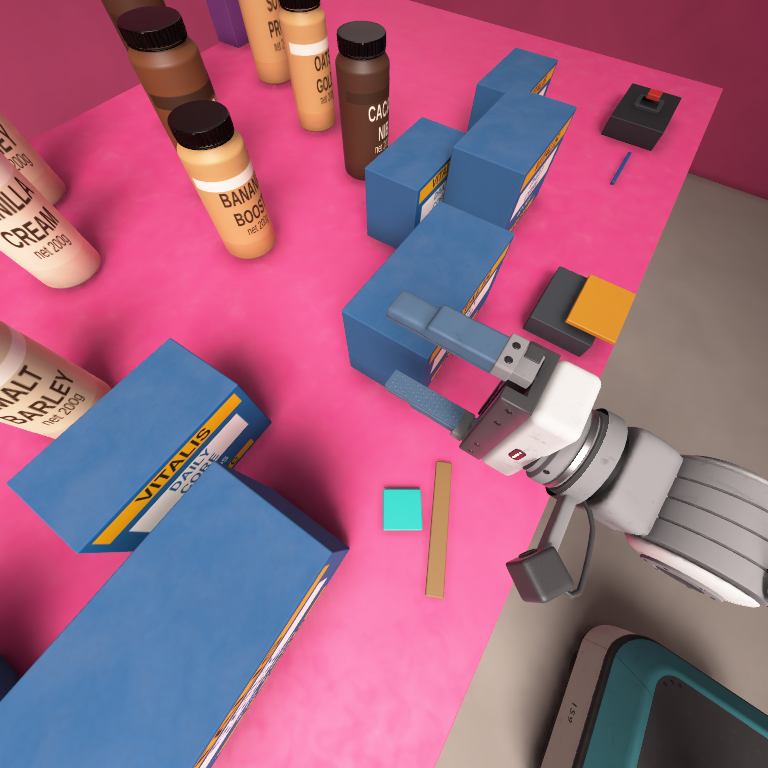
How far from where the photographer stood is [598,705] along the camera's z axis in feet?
2.630

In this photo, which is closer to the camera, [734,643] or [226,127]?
[226,127]

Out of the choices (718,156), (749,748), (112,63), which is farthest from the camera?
(718,156)

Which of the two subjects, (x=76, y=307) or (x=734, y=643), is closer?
(x=76, y=307)

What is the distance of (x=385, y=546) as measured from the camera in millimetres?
414

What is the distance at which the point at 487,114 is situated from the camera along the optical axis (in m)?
0.546

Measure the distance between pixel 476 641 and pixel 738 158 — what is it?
9.276 feet

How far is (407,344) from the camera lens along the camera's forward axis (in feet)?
1.237

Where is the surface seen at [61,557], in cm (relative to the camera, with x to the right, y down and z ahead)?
(-39.3, 21.1, 40.5)

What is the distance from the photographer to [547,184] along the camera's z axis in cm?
72.1

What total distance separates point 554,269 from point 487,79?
423 mm

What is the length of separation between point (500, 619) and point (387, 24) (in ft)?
6.236

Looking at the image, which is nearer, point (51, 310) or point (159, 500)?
point (159, 500)

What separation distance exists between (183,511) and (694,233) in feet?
8.318

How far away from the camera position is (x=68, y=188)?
697mm

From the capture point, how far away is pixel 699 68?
1685 millimetres

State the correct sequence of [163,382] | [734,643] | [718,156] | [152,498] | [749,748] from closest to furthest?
[152,498] → [163,382] → [749,748] → [734,643] → [718,156]

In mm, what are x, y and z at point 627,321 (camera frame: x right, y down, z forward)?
(1117, -287, 1525)

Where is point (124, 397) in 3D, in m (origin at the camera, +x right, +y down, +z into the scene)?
(-0.278, 0.014, 0.356)

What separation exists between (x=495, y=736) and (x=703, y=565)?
3.765 ft

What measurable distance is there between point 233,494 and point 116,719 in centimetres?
14.8

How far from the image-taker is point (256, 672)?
0.238 metres

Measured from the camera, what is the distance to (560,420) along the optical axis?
0.181 meters
